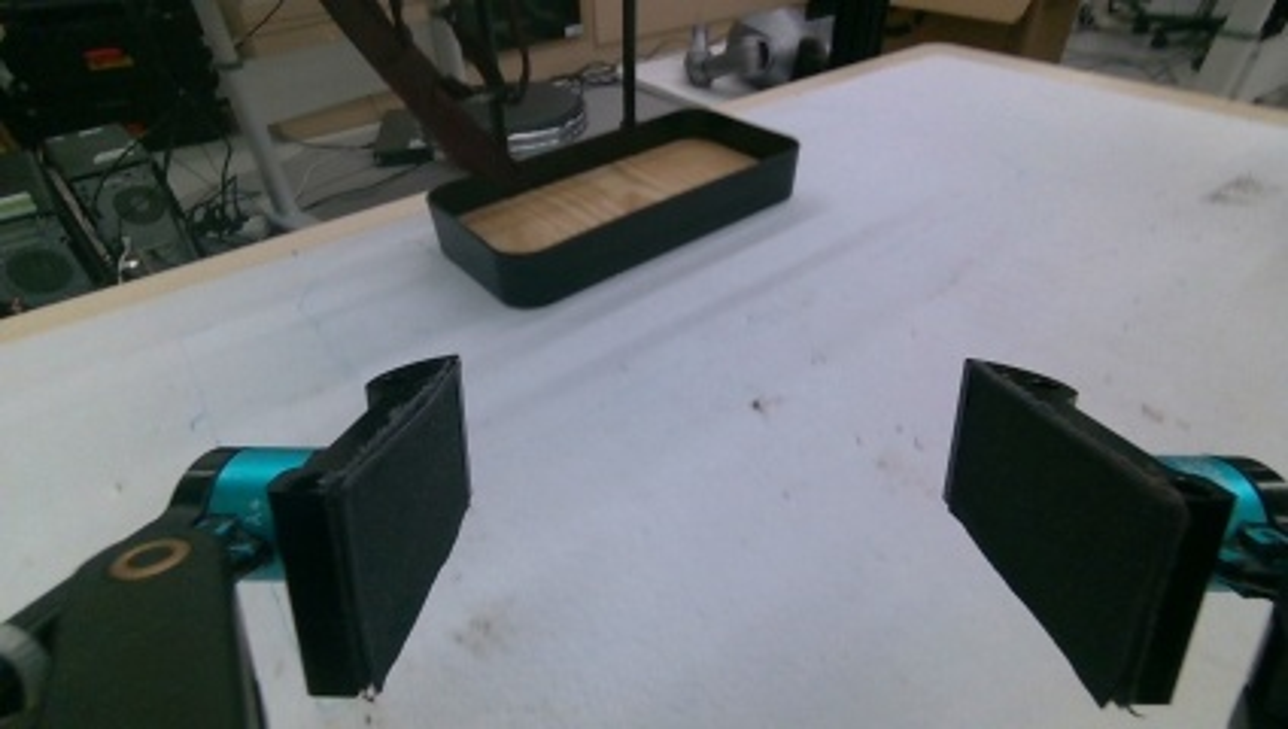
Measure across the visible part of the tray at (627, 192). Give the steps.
Actual size ≈ 19.9 cm
Edges: (451, 258), (796, 148)
Apparent size = √((796 - 451)² + (258 - 148)²) = 362 px
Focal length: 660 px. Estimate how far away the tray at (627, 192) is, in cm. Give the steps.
Depth = focal length × actual size / apparent size = 660 × 19.9 / 362 = 36.3 cm
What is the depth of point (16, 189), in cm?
115.2
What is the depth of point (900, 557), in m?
0.20
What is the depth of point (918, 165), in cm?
42.6
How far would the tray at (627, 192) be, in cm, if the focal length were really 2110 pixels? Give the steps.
Depth = focal length × actual size / apparent size = 2110 × 19.9 / 362 = 116.0 cm
